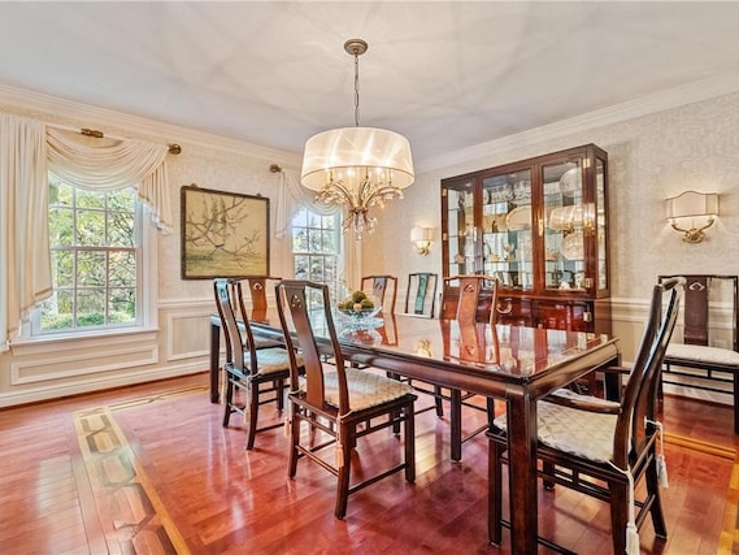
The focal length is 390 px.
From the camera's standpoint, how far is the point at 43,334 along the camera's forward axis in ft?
11.3

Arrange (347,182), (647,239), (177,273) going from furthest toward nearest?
(177,273) > (647,239) > (347,182)

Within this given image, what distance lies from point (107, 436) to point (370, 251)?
12.3ft

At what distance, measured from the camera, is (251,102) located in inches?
132

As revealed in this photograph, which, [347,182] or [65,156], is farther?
[65,156]

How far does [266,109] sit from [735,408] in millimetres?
4177

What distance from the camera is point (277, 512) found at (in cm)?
179

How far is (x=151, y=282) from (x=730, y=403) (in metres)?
5.11

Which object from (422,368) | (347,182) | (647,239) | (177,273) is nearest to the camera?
(422,368)

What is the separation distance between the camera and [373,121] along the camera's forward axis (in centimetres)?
373

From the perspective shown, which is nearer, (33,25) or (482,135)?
(33,25)

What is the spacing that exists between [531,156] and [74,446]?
4.50m

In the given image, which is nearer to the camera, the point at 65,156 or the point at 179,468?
the point at 179,468

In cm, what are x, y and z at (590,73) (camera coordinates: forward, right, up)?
(284, 164, 151)

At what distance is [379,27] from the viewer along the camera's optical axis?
7.59 feet

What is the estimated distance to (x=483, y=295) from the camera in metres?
4.00

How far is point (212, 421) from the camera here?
9.43ft

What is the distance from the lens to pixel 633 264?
3.38 m

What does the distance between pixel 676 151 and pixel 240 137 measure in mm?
4099

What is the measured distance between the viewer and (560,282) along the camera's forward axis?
3.50 metres

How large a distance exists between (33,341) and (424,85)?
3.79m

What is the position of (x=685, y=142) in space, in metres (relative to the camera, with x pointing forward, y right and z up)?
(3.10, 2.57, 1.10)

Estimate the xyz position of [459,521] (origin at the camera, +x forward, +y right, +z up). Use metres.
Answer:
(1.69, 0.39, -1.06)
